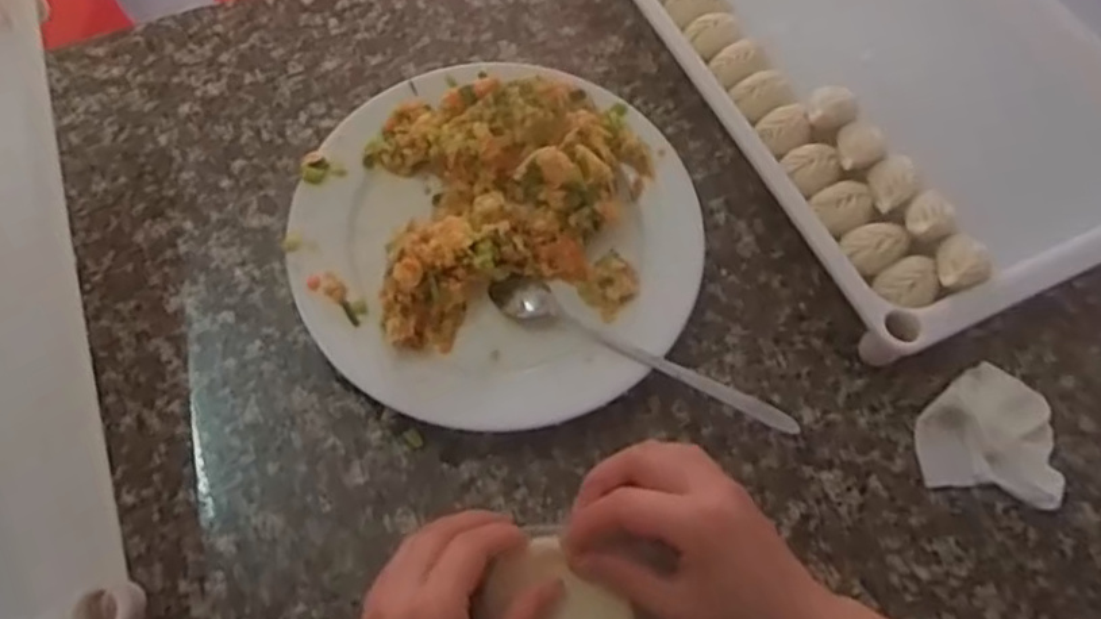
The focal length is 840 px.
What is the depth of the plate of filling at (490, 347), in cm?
51.4
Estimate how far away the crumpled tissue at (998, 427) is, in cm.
46.3
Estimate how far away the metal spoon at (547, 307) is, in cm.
47.7
